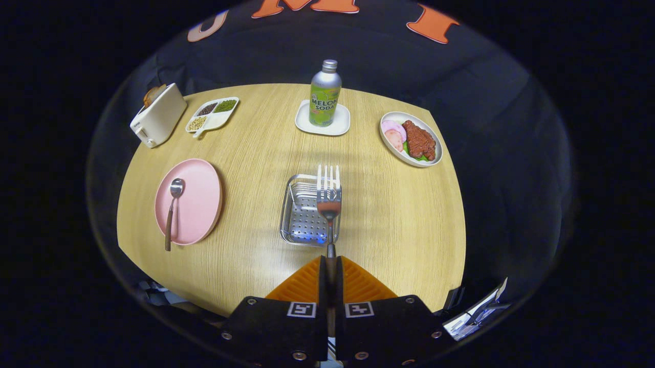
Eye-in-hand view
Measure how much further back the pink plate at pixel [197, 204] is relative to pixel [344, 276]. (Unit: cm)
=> Close to 17.5 cm.
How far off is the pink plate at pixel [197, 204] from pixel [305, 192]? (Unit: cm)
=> I'd say 25.1 cm.
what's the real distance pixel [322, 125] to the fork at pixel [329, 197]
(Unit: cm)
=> Somewhere around 28.8 cm.
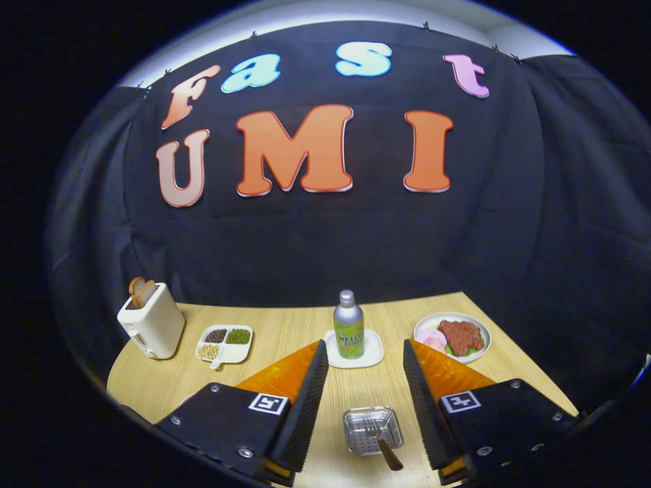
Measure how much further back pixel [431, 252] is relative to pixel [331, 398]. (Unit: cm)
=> Close to 36.6 cm.
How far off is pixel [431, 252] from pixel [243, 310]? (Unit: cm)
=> I'd say 69.9 cm.
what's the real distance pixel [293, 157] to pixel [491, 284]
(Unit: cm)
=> Somewhere around 87.3 cm.
